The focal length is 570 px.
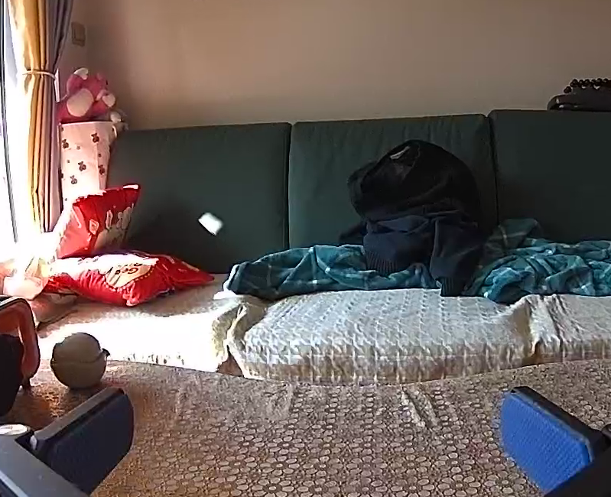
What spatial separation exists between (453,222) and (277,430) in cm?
92.5

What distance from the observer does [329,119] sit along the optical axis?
1.842 metres

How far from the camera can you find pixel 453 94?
175.6cm

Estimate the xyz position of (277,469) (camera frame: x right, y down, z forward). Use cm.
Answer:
(-3.1, 24.4, 60.1)

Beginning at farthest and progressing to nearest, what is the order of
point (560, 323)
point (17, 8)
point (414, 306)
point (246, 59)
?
point (246, 59) → point (17, 8) → point (414, 306) → point (560, 323)

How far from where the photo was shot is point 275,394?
791 mm

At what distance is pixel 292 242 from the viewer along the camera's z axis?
1.718m

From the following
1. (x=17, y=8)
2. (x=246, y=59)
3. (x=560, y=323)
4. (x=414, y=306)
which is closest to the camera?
(x=560, y=323)

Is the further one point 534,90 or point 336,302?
point 534,90

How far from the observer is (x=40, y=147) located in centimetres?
169.3

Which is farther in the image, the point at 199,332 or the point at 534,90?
the point at 534,90

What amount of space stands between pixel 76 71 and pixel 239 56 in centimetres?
59.8

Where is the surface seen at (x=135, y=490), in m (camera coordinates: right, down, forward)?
(-0.185, 0.261, 0.564)

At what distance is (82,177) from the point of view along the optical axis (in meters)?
1.799

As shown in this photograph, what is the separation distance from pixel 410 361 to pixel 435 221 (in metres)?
0.484

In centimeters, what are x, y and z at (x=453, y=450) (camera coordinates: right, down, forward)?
(16.7, 22.9, 60.6)

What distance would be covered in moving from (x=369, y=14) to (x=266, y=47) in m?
0.363

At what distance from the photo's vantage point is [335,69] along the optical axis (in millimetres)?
1817

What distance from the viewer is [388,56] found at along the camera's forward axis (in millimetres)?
1779

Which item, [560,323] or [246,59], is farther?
[246,59]

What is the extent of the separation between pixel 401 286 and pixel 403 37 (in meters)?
0.843

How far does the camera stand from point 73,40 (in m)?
1.879

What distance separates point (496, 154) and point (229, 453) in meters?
1.289
